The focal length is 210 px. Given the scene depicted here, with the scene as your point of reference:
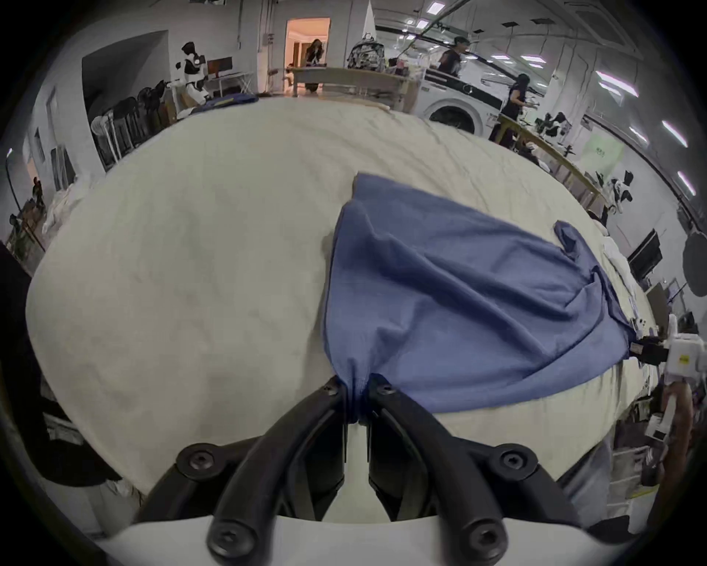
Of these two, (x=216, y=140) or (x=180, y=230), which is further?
(x=216, y=140)

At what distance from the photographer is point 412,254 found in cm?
17.9

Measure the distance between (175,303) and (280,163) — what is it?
0.775 feet

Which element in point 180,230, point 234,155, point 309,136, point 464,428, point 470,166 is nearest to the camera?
point 464,428

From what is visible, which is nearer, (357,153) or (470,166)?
(357,153)

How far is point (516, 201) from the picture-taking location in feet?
1.137

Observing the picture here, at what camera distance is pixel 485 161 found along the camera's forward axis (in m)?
0.452

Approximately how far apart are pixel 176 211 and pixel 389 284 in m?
0.272

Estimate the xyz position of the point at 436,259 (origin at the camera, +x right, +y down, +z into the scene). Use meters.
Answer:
(0.082, -0.024, 0.198)

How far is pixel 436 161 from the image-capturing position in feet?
1.172

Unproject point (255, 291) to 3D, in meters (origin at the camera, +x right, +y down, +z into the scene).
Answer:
(-0.082, 0.006, 0.163)

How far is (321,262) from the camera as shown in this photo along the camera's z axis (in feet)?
0.614

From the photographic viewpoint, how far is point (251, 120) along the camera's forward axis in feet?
1.297

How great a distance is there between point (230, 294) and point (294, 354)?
0.242 ft

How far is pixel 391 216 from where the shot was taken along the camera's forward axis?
0.224 meters

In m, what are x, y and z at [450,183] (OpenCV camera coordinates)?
(0.168, -0.173, 0.313)

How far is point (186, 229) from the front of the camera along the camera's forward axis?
18.1 centimetres

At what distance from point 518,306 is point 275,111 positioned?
74.1cm

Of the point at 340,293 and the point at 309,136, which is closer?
the point at 340,293

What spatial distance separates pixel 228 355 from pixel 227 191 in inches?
8.01

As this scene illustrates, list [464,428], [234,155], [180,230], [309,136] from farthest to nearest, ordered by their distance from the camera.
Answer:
[309,136]
[234,155]
[180,230]
[464,428]

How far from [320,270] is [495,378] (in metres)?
0.190

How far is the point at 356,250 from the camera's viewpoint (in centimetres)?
18.4
